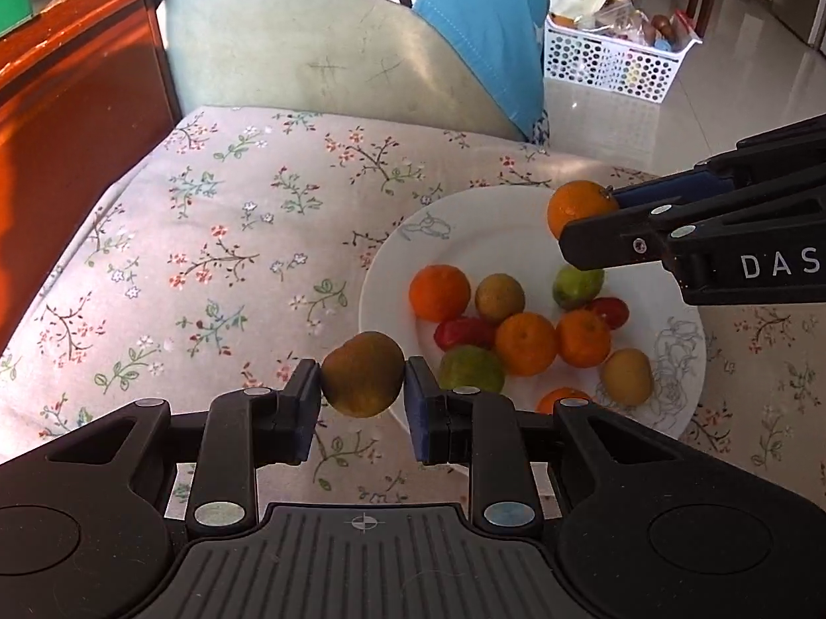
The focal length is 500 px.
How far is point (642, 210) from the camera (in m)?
0.14
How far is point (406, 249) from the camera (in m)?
0.29
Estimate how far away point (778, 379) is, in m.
0.23
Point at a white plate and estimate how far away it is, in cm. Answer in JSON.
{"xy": [677, 357], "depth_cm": 23.3}
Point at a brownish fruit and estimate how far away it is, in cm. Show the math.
Pixel: (363, 375)
Edge pixels: (343, 344), (386, 409)
Apparent span = √((386 − 343)² + (409 − 344)²) = 78 px
Physical span ≈ 2.4 cm
Distance = focal length × physical span ÷ apparent span = 500 × 2.4 ÷ 78 = 15.4 cm
